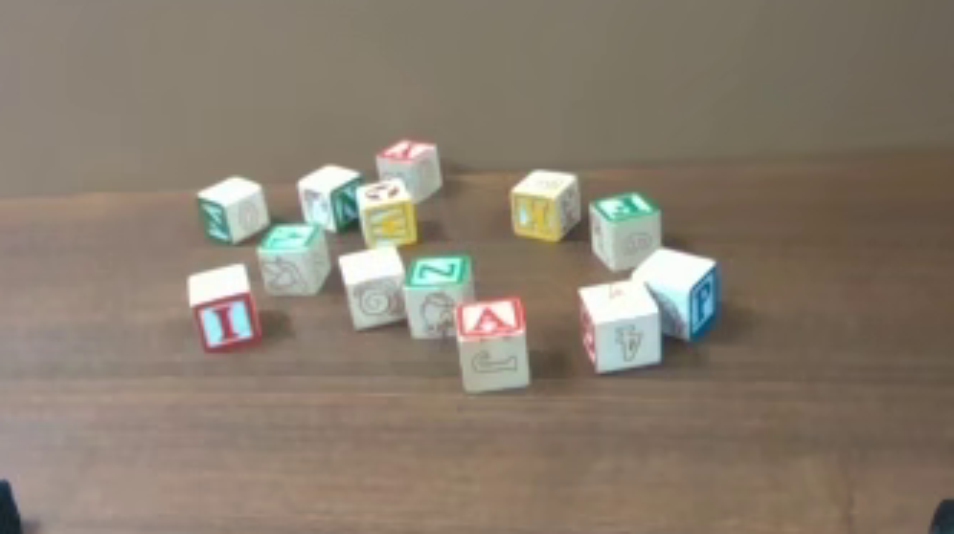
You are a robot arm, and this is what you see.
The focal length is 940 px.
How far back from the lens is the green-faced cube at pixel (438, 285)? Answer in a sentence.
The z-distance from the camera to the green-faced cube at pixel (438, 285) is 456 millimetres.
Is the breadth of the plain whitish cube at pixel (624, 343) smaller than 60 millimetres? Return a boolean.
true
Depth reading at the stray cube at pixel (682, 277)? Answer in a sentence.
The scene depth at the stray cube at pixel (682, 277) is 436 millimetres.
